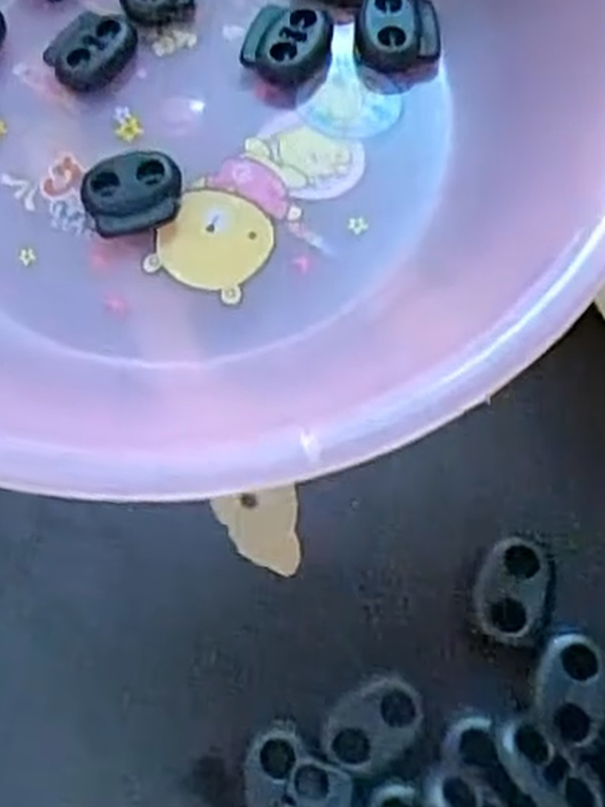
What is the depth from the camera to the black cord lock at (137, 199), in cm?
21.5
